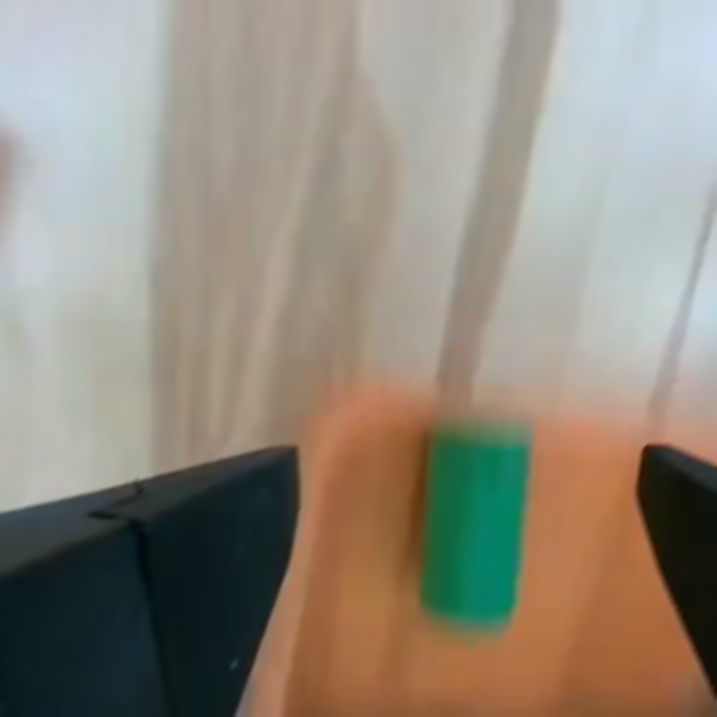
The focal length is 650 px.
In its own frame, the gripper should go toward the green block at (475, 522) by 0.009 metres to the right and 0.057 metres down.
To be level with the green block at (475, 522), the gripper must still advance 0.072 metres.
